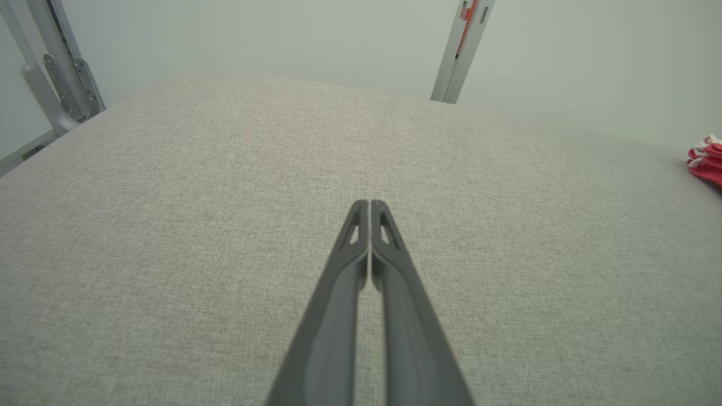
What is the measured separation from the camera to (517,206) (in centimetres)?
25.4

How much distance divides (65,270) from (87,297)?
0.092ft

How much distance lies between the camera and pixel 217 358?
5.56 inches

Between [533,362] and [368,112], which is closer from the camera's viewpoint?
[533,362]

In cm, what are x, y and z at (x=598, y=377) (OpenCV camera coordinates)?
(14.8, 11.6, 16.2)

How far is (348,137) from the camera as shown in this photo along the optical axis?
11.96 inches

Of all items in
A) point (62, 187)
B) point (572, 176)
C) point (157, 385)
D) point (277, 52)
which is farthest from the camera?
point (277, 52)

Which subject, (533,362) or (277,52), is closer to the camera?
(533,362)

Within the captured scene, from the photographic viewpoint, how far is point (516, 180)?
0.286 m

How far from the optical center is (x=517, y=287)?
194 millimetres

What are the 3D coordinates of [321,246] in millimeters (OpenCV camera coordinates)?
(-28, 38, 195)

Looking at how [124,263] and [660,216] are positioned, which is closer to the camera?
[124,263]

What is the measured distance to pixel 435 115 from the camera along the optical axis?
1.287 ft

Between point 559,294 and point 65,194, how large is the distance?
382 mm

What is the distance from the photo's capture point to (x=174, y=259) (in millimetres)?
174

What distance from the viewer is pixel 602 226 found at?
0.251m

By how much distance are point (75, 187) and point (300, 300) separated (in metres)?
0.207

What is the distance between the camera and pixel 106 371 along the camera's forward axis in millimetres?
129

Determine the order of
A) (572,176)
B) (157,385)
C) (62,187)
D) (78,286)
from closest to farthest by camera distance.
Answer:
(157,385) < (78,286) < (62,187) < (572,176)

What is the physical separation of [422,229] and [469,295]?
58 millimetres

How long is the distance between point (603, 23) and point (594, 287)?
0.762 metres

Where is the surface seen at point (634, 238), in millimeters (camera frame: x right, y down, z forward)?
(257, 43, 246)

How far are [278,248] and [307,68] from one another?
660 mm
